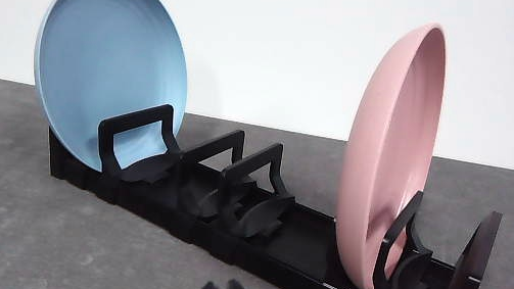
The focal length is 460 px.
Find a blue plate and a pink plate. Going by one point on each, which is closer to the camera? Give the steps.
Blue plate: pixel (107, 52), depth ≈ 48.7 cm
Pink plate: pixel (382, 146), depth ≈ 26.3 cm
Compare the depths: 26.3 < 48.7
Closer to the camera: pink plate
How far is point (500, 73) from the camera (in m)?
0.64
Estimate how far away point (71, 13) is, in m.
0.43
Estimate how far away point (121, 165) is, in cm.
49.2
